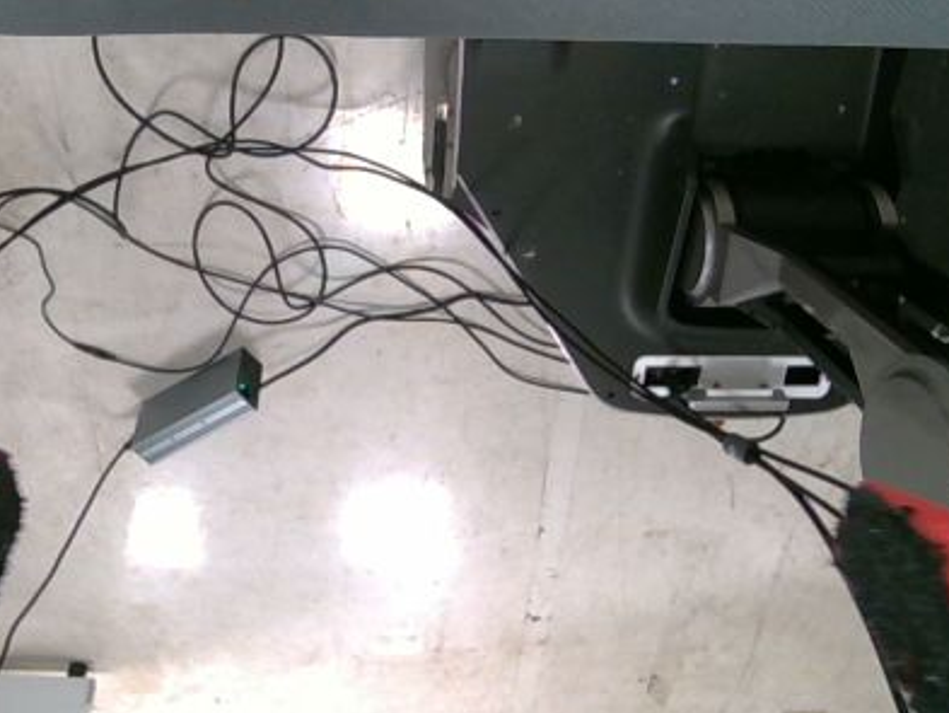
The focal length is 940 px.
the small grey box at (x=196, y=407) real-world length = 0.22m
